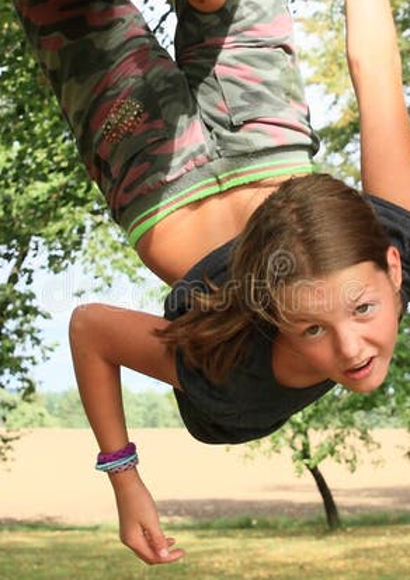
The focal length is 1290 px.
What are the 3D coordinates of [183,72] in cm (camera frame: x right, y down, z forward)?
(-4, -45, 266)

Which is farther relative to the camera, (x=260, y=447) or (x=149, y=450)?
(x=149, y=450)

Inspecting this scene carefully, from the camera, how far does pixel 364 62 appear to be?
252cm

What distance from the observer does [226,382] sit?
2.50 metres

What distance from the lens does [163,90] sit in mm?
2581

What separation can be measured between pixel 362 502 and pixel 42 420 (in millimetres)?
6296

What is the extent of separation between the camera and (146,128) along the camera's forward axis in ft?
8.38

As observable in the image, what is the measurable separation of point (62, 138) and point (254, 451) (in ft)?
38.4

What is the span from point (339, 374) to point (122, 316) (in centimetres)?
55

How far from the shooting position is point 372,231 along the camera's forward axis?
230 centimetres

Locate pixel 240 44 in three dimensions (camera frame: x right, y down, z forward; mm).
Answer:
(73, -501, 2625)

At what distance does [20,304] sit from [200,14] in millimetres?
11532

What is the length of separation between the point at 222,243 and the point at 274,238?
0.29m

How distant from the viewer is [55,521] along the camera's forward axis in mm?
23486

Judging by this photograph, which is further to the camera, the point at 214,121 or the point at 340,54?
the point at 340,54

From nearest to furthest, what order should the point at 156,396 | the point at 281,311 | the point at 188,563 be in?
the point at 281,311, the point at 188,563, the point at 156,396

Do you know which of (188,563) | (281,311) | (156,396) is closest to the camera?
(281,311)

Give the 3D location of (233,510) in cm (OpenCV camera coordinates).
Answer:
(54, 410, 2403)

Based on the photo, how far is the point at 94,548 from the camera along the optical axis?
63.8 feet

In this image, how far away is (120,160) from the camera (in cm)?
259

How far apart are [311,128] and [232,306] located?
54 centimetres

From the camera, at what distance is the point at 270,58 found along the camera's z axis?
8.62 feet
